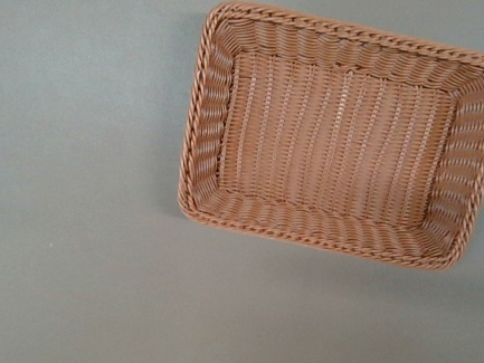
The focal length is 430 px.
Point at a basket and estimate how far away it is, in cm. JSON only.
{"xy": [343, 137], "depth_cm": 53.9}
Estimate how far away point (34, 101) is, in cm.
54.0
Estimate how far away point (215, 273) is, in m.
0.59
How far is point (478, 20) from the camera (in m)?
0.51
